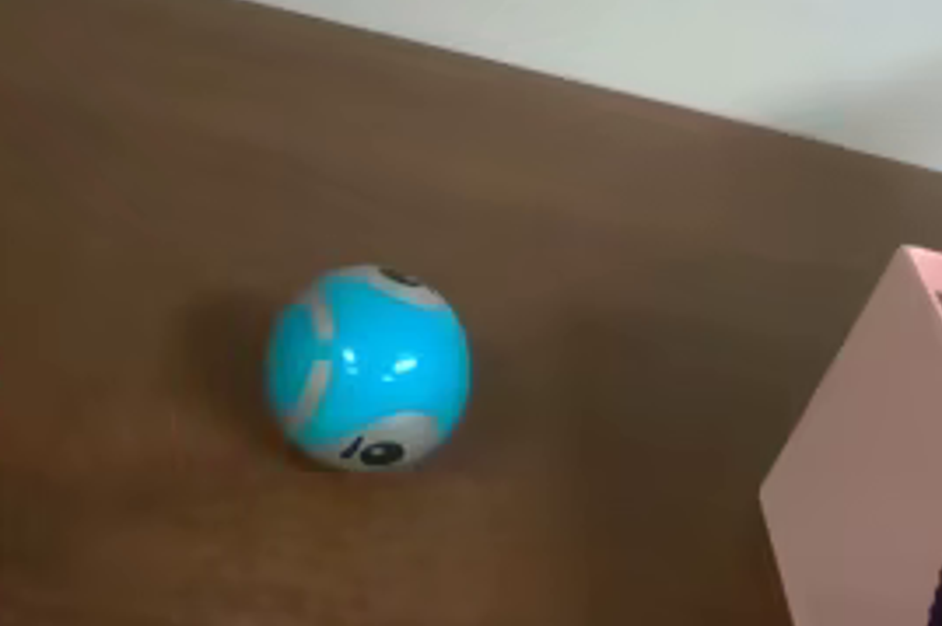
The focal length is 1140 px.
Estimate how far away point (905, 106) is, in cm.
62.8
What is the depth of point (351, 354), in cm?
31.0
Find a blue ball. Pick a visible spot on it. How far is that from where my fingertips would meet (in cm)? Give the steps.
Where the fingertips would meet: pixel (389, 611), depth ≈ 9.5 cm
Blue ball: pixel (369, 375), depth ≈ 31.0 cm
Ahead = object depth − fingertip depth = 31.0 − 9.5 = 21.5 cm
Right of the fingertips ≈ -0.8 cm
Down from the fingertips ≈ 1.2 cm
Distance = √(ahead² + right² + down²) = √(21.5² + (-0.8)² + 1.2²) = 21.5 cm
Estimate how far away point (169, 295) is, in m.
0.390
